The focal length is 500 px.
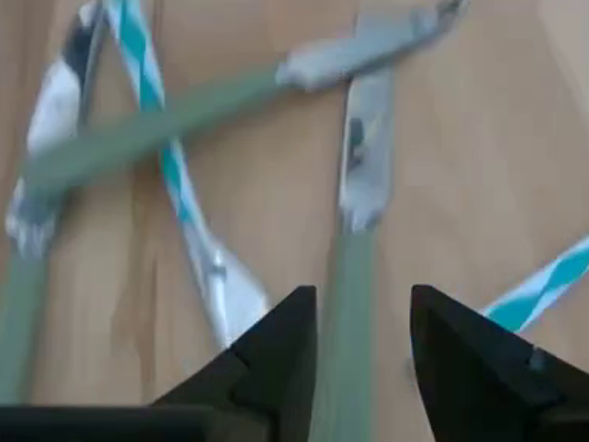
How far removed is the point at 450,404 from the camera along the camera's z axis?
0.082 meters

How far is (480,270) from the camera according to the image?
17.8cm

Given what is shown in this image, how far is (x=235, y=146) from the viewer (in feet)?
0.640

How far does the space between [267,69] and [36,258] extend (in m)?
0.112

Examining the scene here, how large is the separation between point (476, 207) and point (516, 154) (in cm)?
3.5

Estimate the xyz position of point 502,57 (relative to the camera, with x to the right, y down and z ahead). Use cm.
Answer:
(9.8, -7.7, 23.1)

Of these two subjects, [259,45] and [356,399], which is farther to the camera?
[259,45]

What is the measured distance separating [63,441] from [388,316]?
141mm

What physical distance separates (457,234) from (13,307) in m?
0.152

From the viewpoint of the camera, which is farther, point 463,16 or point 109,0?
point 463,16

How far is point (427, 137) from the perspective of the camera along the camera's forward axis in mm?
205

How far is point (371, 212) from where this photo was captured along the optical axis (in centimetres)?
18.4

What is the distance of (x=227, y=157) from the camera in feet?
0.631

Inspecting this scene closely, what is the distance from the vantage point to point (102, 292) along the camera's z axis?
0.539 ft

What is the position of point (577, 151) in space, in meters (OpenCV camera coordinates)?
(0.121, -0.030, 0.208)

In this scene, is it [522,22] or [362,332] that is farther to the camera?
[522,22]

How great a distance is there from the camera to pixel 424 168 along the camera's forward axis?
197mm
